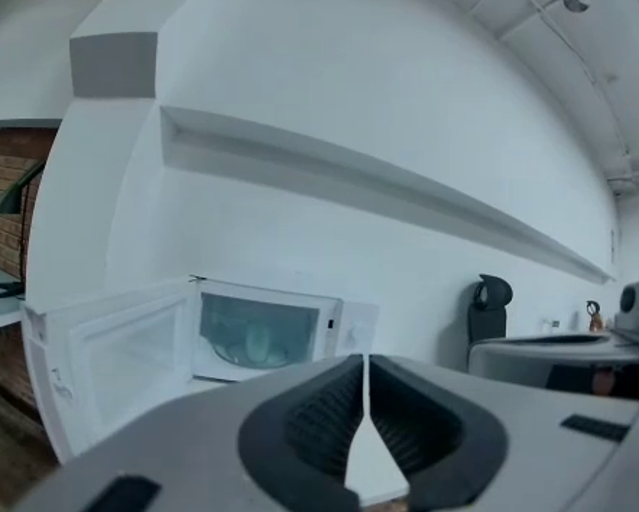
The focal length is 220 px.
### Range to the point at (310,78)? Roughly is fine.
That's 63 cm.

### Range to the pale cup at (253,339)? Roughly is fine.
That's 52 cm.

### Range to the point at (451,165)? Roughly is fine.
That's 75 cm.

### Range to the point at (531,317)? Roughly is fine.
That's 108 cm.

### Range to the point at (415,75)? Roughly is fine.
That's 72 cm.

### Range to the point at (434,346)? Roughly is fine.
That's 91 cm.

